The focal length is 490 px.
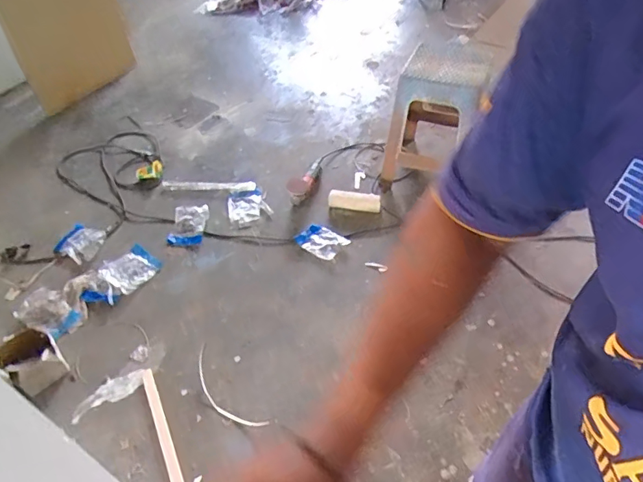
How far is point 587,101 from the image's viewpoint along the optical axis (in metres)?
0.25

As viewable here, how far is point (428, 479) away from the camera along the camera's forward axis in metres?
1.20

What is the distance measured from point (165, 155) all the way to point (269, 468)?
1.45 m

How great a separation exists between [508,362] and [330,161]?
1.09m

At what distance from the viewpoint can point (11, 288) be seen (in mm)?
1692

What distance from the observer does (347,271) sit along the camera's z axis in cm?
165.8

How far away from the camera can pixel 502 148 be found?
33.4 centimetres

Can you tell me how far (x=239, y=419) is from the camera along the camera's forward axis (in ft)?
4.29

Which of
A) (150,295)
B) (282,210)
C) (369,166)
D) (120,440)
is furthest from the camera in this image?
(369,166)

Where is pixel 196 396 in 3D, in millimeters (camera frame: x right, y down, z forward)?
(-358, 443, 1392)

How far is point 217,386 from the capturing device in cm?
138.9

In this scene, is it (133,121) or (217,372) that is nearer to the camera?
(217,372)

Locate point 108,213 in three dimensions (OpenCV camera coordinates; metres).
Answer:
(-0.905, -0.117, 2.073)

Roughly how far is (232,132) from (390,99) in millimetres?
794

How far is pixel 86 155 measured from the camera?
195.9cm

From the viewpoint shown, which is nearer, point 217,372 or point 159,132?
point 217,372

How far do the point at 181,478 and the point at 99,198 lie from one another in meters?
1.23

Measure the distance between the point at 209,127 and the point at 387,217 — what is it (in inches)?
38.06

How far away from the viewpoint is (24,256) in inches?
70.35

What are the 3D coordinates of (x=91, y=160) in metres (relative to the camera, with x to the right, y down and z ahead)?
(-0.932, -0.324, 1.972)

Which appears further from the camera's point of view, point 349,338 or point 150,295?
point 150,295

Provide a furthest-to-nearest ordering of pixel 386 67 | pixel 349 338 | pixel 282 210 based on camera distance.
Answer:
pixel 386 67 → pixel 282 210 → pixel 349 338

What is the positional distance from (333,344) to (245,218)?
25.23 inches
